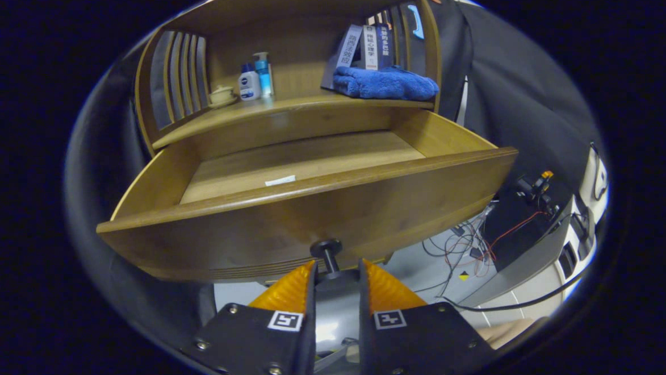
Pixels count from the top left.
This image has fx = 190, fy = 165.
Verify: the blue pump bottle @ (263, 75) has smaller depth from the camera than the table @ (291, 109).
No.

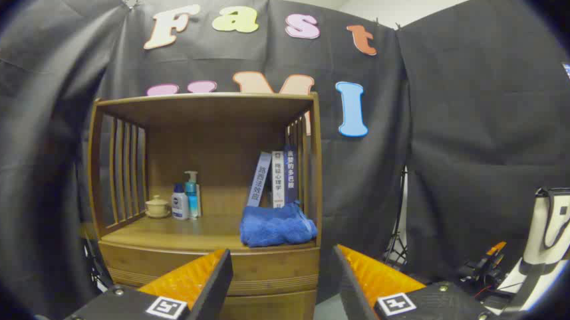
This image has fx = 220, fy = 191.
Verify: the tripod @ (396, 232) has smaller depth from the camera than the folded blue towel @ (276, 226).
No.

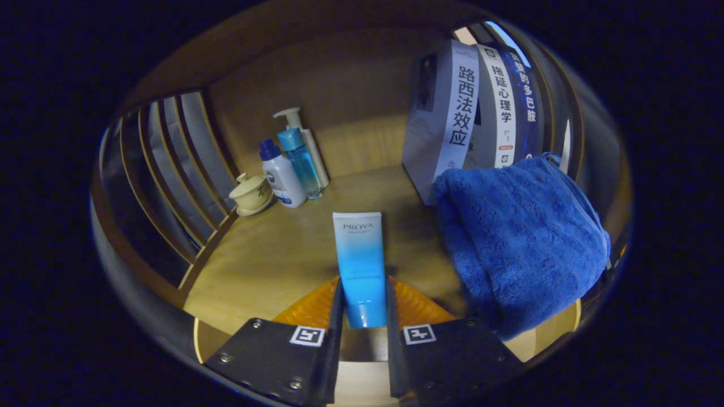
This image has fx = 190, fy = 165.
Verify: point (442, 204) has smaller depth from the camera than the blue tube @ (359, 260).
No.

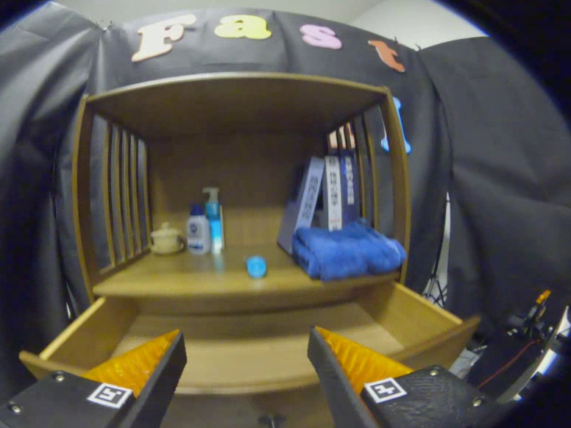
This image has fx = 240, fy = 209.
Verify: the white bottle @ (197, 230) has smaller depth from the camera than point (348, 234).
No.

